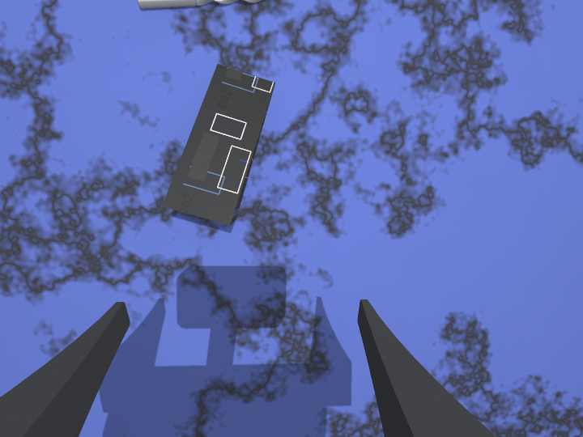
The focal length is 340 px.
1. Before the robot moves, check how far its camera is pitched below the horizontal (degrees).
83
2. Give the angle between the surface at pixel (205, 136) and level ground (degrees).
21
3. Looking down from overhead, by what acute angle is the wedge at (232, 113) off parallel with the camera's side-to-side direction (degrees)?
73
